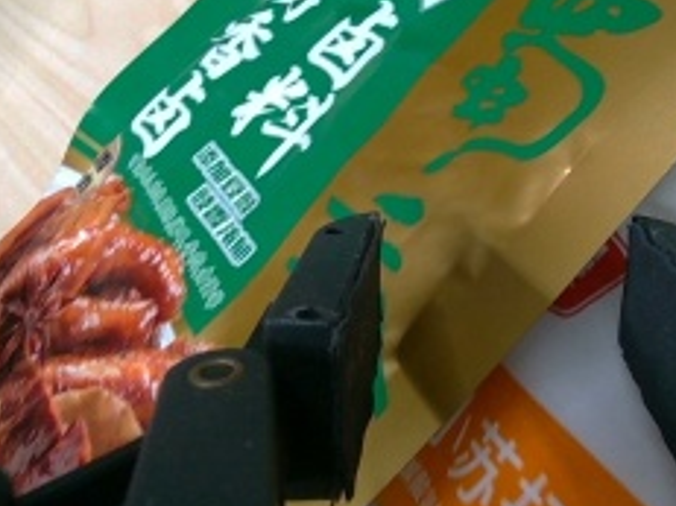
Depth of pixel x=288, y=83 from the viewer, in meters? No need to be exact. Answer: I'd say 0.16 meters.
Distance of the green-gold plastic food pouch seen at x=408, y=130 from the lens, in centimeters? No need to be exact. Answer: 13 centimeters.
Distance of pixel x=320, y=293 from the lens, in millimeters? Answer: The depth is 77 millimeters.
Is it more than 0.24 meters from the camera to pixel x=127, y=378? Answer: no
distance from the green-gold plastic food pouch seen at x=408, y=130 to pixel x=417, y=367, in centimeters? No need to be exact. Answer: 5 centimeters or so.
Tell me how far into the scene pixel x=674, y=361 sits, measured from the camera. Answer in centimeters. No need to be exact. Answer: It's roughly 7 centimeters from the lens.
